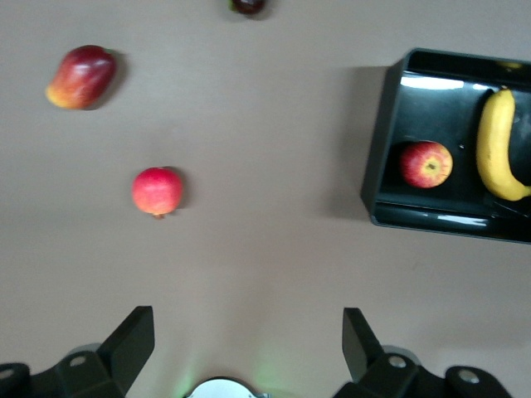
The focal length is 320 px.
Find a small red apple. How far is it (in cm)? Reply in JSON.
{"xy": [426, 162], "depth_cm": 47.6}
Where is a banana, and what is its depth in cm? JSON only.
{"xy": [502, 184], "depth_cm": 50.9}
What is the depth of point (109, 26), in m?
0.497
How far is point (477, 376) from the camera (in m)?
0.094
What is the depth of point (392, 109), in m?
0.437
